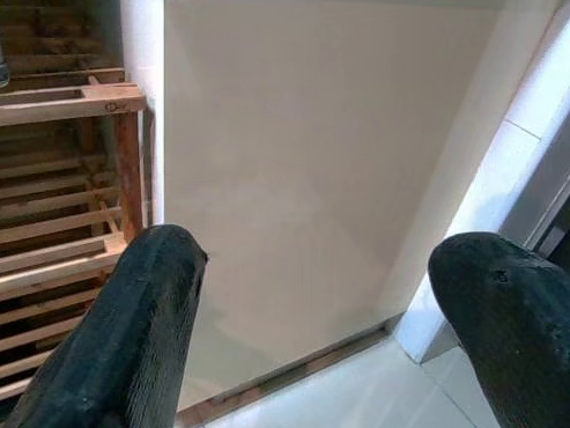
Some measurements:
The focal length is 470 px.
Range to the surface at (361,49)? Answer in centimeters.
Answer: 48.2 centimetres
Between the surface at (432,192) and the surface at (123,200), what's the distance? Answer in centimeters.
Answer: 49.1 centimetres
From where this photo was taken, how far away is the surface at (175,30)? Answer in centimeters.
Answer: 37.1 centimetres
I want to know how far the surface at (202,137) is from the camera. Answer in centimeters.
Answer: 44.8 centimetres
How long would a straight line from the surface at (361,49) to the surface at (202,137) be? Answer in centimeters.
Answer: 18.7 centimetres
